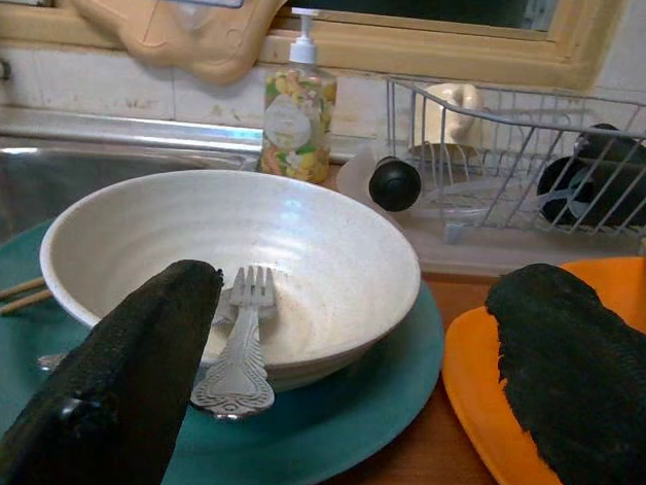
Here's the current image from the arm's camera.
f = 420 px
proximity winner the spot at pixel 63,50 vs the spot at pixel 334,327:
spot at pixel 334,327
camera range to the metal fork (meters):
0.123
